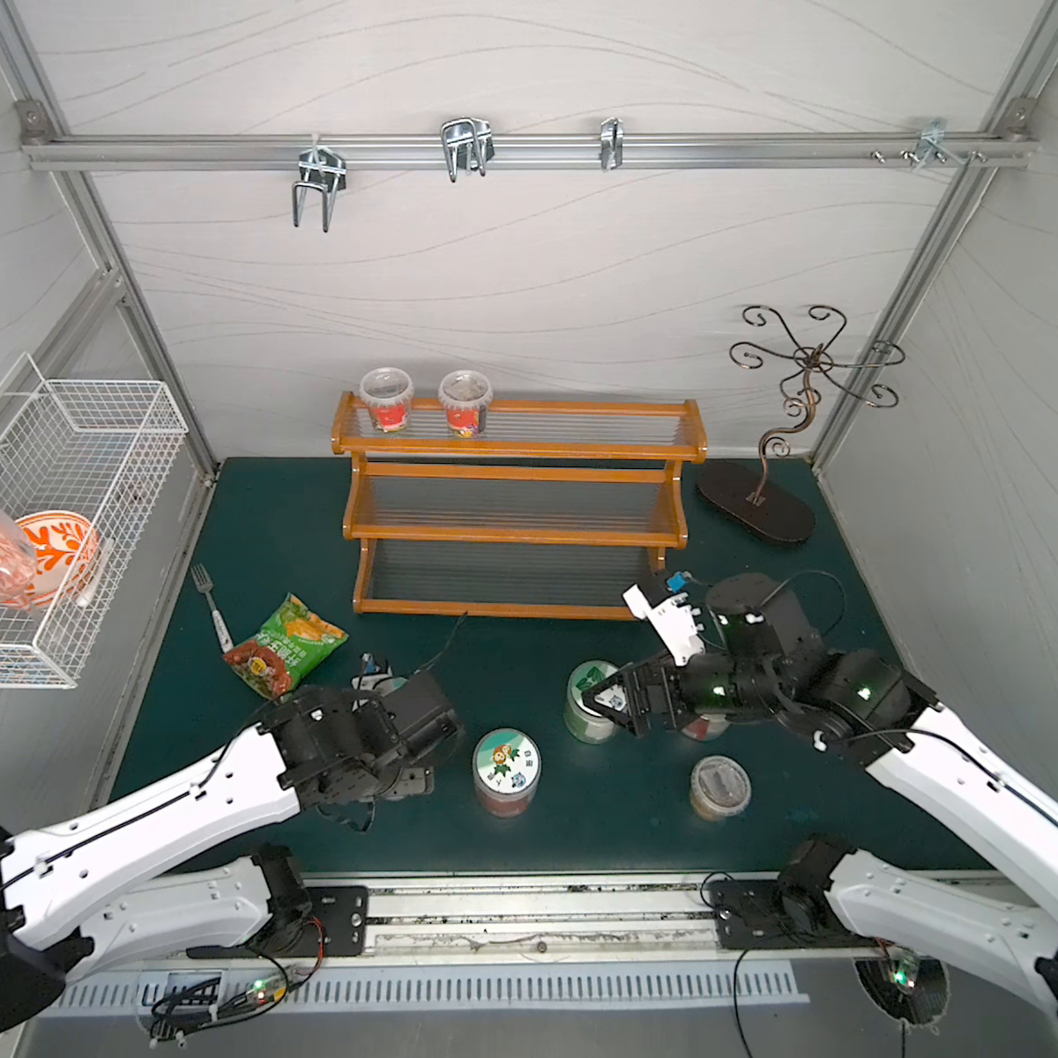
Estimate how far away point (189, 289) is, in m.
1.01
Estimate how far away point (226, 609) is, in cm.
102.6
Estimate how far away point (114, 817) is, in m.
0.44
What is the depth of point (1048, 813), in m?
0.44
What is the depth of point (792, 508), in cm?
115.6
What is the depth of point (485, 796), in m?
0.79
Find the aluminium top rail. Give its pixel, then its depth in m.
(37, 151), 0.799 m
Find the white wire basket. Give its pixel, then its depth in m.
(9, 565), 0.564 m
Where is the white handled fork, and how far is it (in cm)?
(204, 581), 106.4 cm
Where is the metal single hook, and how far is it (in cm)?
(611, 149), 80.4 cm
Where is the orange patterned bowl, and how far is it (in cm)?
(65, 546), 69.0 cm
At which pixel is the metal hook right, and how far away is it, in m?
(935, 134), 0.788 m
